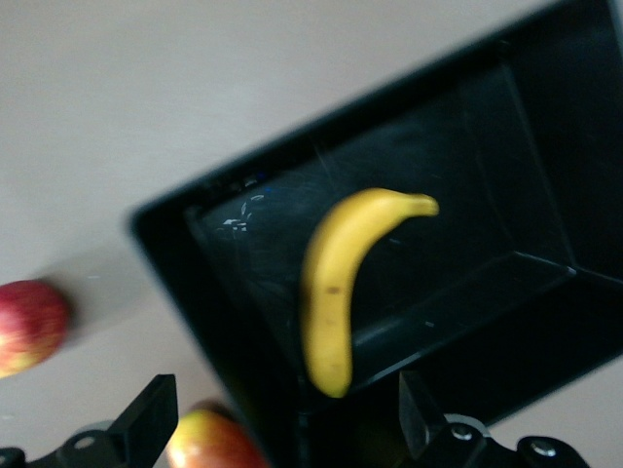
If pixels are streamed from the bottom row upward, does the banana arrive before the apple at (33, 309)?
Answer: no
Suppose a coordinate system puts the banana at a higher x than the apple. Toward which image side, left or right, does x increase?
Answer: right
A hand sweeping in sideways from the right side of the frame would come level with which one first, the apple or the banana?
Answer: the banana
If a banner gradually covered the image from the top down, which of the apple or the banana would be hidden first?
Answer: the banana
